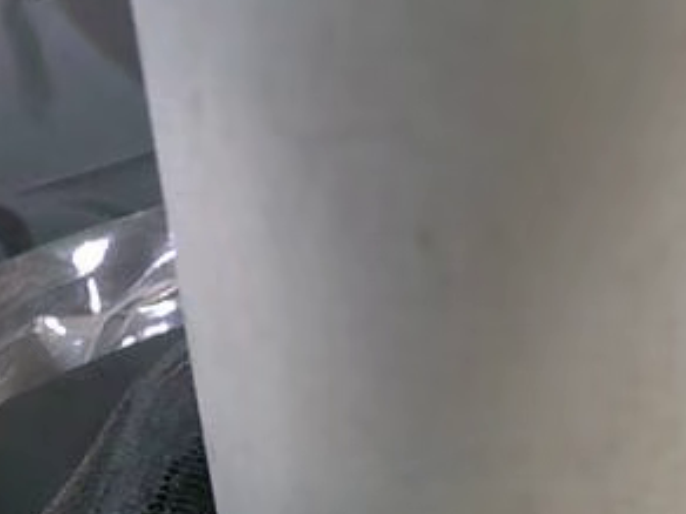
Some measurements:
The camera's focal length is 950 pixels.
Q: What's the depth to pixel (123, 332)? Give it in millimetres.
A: Somewhere near 246 millimetres.
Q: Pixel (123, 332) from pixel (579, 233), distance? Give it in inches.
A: About 8.3 inches, straight-line.
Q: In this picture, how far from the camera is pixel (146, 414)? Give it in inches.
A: Depth: 2.9 inches.
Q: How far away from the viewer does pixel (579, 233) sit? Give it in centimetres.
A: I'd say 4.8 centimetres.
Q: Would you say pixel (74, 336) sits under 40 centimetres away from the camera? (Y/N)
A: Y
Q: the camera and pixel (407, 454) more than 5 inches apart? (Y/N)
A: N
